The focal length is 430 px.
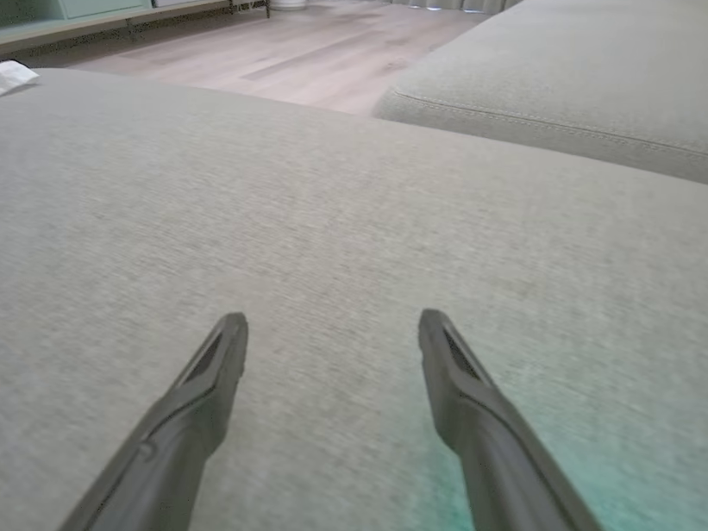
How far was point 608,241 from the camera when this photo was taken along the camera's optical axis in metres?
0.17

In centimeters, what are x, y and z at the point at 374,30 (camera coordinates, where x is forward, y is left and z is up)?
(264.5, -12.1, 141.7)

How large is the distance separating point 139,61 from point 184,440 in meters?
2.32

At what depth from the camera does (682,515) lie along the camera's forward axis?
0.09m

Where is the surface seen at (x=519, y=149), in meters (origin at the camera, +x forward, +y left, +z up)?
(0.261, -0.097, 0.068)

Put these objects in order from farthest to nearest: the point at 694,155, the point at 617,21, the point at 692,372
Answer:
1. the point at 617,21
2. the point at 694,155
3. the point at 692,372

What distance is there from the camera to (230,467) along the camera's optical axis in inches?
3.66

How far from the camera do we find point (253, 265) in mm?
149

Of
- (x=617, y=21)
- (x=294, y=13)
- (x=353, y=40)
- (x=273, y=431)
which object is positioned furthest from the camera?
(x=294, y=13)

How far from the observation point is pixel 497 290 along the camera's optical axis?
0.471ft

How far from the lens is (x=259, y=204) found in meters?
0.18

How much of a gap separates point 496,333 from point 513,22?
2.470 ft

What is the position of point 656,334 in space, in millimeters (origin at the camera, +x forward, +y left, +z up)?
(132, -92, -21)

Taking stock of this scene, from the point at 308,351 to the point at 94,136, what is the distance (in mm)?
215

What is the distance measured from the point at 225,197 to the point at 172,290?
0.06m

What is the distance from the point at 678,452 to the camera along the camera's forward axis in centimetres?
10.1

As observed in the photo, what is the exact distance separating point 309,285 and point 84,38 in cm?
281.0

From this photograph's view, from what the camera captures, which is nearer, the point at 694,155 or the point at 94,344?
the point at 94,344

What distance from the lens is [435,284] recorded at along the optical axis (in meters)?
0.14

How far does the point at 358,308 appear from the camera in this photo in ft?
0.44

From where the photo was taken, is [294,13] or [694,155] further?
[294,13]

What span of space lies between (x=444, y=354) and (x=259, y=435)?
48 mm

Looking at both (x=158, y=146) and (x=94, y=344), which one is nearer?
(x=94, y=344)
